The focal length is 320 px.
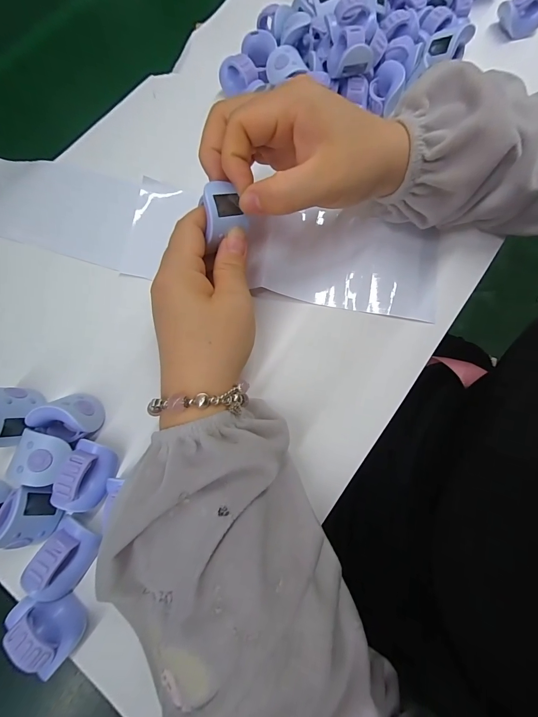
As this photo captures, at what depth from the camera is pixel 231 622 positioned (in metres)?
0.134

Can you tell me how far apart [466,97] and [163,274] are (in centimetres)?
20.5

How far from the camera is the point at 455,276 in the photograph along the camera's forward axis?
254mm

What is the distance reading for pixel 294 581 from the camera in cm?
14.6

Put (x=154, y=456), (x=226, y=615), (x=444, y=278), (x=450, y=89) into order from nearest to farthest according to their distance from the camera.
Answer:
(x=226, y=615) < (x=154, y=456) < (x=450, y=89) < (x=444, y=278)

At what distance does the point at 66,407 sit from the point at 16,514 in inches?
2.57

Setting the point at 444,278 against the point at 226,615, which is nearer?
the point at 226,615

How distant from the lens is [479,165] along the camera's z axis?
18.4 cm

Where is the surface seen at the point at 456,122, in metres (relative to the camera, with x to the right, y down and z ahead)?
(0.111, -0.140, 0.188)

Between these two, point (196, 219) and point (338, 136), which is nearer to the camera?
point (338, 136)

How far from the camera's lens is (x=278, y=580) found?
0.144 m

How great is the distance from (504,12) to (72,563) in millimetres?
590

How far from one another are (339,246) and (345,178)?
79 mm

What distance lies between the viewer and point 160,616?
143mm

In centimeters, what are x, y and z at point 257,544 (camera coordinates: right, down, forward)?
(-0.5, 8.8, 15.1)

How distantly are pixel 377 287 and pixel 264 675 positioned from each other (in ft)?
0.790

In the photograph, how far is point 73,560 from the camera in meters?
0.189

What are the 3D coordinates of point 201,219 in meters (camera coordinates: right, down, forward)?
(-0.042, -0.086, 0.197)

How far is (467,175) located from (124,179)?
26.9 cm

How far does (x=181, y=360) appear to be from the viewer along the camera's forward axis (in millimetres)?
174

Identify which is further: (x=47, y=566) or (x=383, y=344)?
(x=383, y=344)

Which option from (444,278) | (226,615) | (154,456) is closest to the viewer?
(226,615)

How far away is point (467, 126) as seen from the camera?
0.582 feet
